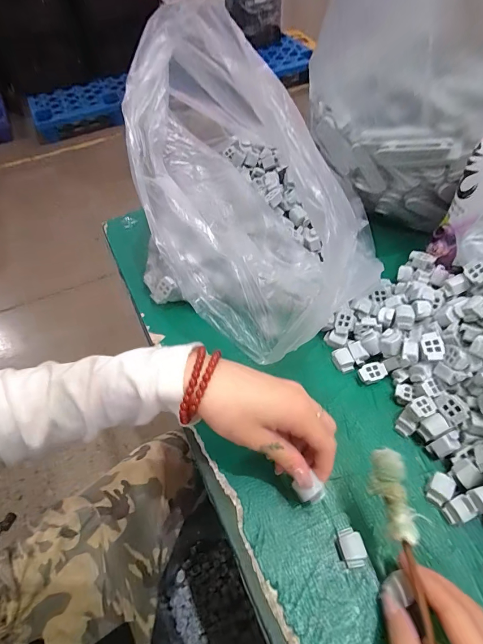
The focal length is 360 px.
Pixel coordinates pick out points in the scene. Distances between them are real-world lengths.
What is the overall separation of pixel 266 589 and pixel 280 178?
1.502ft

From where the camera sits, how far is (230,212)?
0.420m

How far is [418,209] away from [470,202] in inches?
3.65

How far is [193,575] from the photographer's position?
0.886 metres

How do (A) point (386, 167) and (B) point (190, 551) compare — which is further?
(B) point (190, 551)

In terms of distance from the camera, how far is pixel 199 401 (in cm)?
24.5

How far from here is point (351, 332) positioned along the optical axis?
390 mm

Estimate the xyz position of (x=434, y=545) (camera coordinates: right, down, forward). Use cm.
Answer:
(15.2, 17.8, 27.6)

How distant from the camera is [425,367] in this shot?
1.124 ft

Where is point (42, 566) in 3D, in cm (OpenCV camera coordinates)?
(-23.3, 28.6, 40.0)

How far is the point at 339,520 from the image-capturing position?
0.945 feet

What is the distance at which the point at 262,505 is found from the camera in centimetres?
29.7

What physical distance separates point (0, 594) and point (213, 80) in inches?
24.09

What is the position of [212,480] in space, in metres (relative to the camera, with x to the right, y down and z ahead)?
(-0.026, 0.143, 0.315)

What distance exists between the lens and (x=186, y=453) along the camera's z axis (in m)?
0.602

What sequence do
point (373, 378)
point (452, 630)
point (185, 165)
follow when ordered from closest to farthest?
1. point (452, 630)
2. point (373, 378)
3. point (185, 165)

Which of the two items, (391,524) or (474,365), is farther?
(474,365)

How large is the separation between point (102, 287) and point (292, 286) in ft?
4.702

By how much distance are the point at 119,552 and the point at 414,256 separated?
52.8cm

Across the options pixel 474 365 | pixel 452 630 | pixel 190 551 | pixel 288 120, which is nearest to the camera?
pixel 452 630

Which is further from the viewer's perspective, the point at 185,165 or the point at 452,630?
the point at 185,165

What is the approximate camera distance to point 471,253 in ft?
1.184

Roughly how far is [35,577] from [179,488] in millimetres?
221
